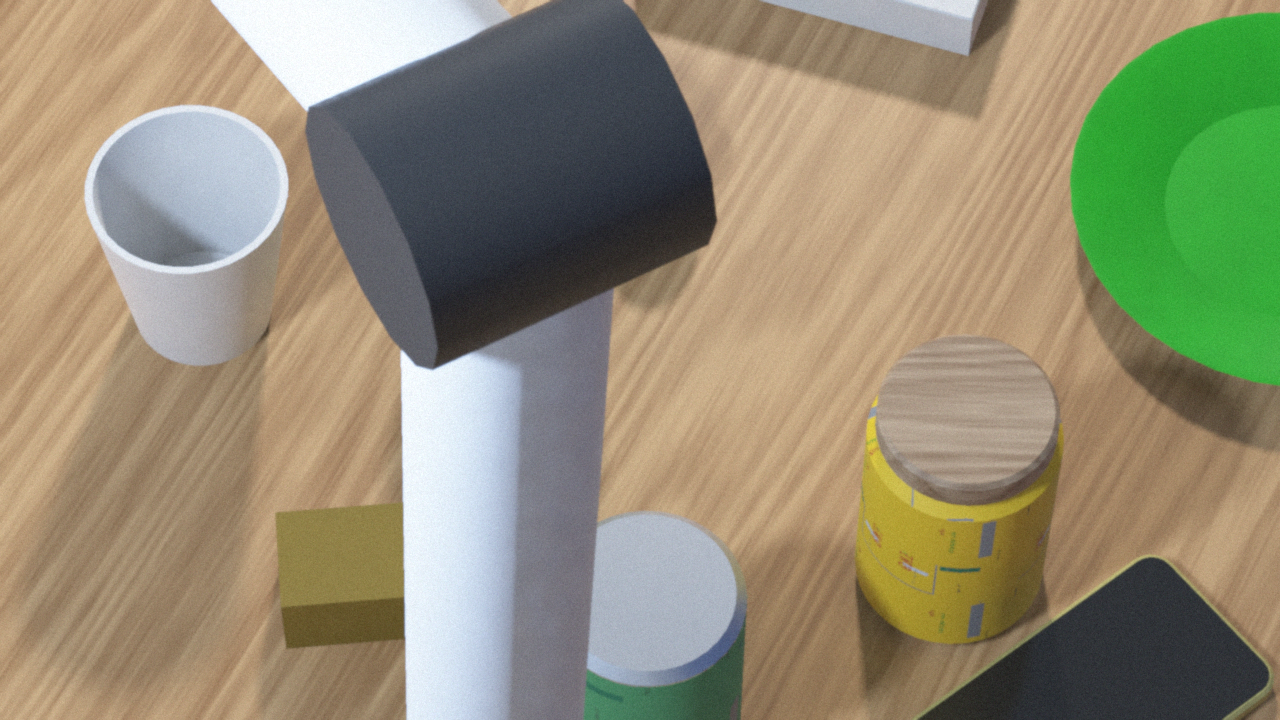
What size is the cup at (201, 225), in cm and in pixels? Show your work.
Real size ≈ 10.5 cm
Edges: (151, 112), (254, 342)
Apparent size = √((254 − 151)² + (342 − 112)²) = 252 px
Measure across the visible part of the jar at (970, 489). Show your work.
Real size ≈ 7.3 cm
Edges: (862, 479), (1055, 498)
Apparent size = √((1055 − 862)² + (498 − 479)²) = 194 px
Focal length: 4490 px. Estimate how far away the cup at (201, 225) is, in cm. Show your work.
Distance = focal length × real size / apparent size = 4490 × 10.5 / 252 = 187.1 cm
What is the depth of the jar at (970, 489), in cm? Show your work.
Distance = focal length × real size / apparent size = 4490 × 7.3 / 194 = 169.0 cm
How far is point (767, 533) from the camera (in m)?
1.798
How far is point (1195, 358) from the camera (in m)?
1.825
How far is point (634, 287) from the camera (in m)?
1.860
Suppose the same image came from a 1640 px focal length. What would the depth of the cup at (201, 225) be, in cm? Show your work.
Distance = focal length × real size / apparent size = 1640 × 10.5 / 252 = 68.3 cm
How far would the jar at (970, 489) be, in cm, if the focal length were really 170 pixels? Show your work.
Distance = focal length × real size / apparent size = 170 × 7.3 / 194 = 6.4 cm
